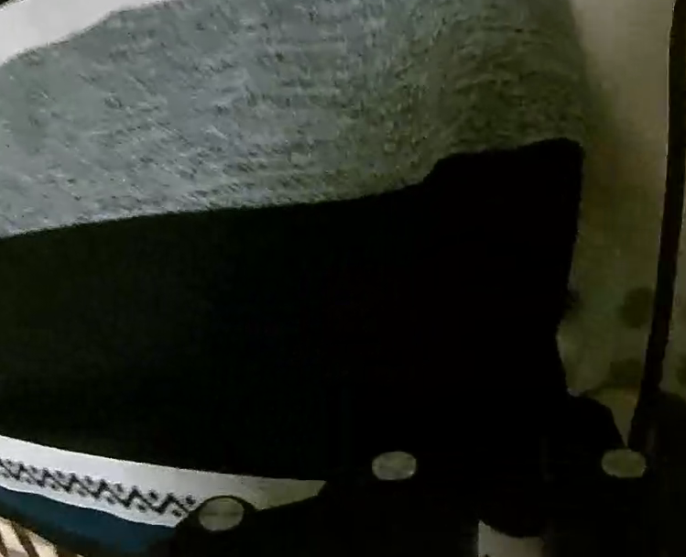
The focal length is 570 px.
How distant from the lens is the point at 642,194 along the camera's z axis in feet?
0.411

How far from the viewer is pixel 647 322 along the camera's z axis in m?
0.125

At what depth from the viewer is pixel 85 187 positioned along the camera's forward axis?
0.154 m

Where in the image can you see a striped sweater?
(202, 119)

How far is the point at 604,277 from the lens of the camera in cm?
12.7

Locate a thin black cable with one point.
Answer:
(680, 46)

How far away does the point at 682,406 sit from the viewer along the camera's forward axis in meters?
0.124

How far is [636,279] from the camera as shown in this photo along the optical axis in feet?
0.413
